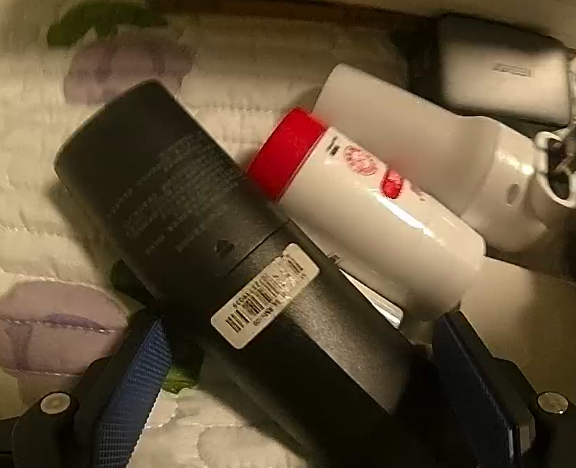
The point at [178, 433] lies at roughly 4.2 in from the camera.
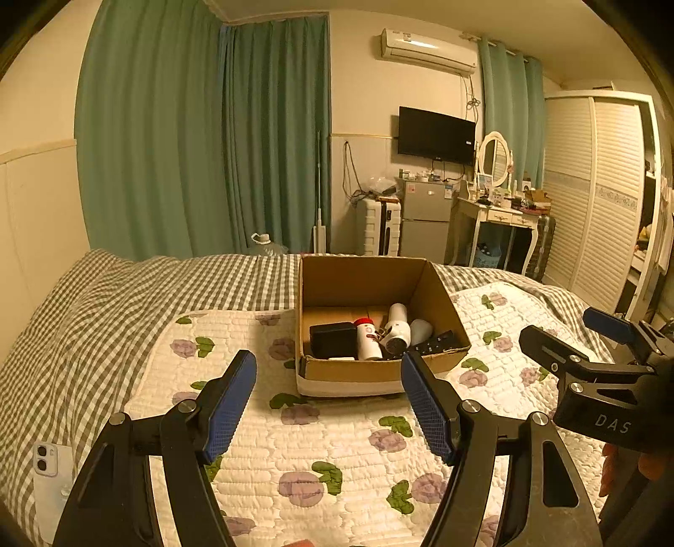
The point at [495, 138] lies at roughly 65.5 in from the camera.
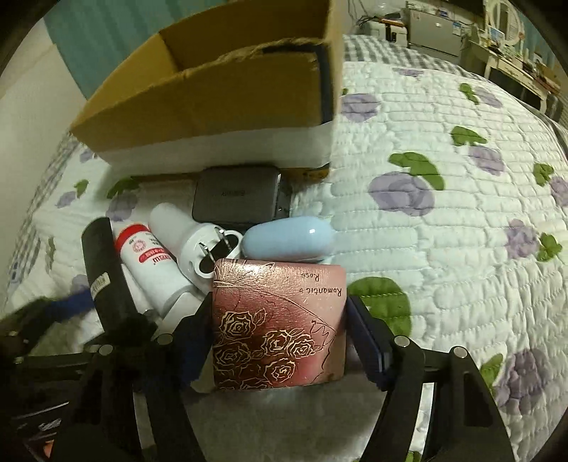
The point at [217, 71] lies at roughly 2.8 in from the camera.
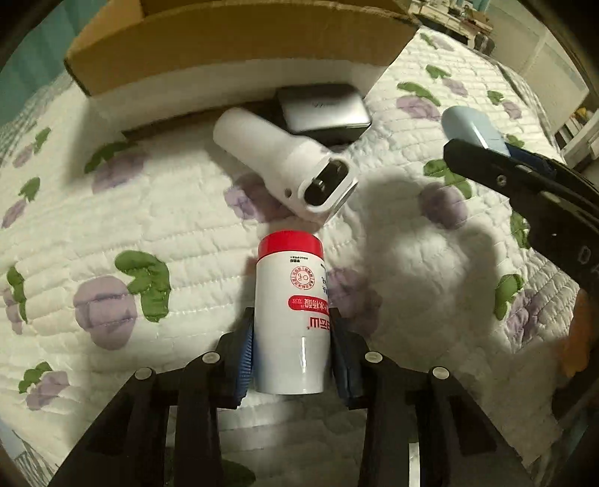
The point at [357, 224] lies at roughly 5.3 in from the camera.
